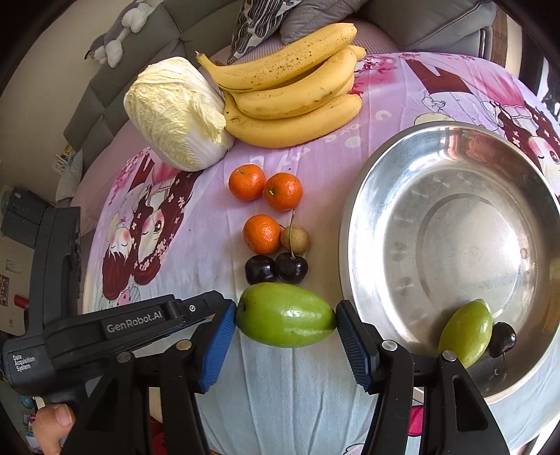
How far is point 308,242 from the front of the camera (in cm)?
18.3

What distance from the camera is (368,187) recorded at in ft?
0.507

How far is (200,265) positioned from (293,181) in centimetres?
14.0

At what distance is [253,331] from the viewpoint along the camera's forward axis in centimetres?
10.6

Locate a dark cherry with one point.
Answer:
(502,338)

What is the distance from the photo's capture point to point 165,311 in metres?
0.099

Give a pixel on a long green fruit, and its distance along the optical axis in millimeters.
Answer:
(285, 319), 103 millimeters

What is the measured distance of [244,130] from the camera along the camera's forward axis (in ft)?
0.738

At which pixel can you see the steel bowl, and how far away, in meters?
[368,195], 0.156 meters

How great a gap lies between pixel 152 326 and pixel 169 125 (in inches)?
7.92

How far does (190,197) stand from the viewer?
0.279m

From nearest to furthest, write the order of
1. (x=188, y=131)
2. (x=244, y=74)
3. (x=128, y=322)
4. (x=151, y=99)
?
(x=128, y=322)
(x=151, y=99)
(x=244, y=74)
(x=188, y=131)

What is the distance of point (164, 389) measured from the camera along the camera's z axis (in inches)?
1.93

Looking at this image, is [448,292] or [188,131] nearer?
[448,292]

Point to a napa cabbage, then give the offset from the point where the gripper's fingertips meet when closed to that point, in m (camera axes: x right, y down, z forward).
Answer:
[178,112], offset (-0.111, -0.177, 0.044)

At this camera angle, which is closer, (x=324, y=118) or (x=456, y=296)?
(x=456, y=296)

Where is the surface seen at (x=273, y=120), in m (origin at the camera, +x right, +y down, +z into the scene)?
(-0.012, -0.145, 0.218)

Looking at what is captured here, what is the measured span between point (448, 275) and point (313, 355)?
128 mm

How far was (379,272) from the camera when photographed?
0.510 feet

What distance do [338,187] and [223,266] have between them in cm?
14.1

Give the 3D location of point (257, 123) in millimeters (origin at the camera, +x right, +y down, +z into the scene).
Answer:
(-31, -144, 220)
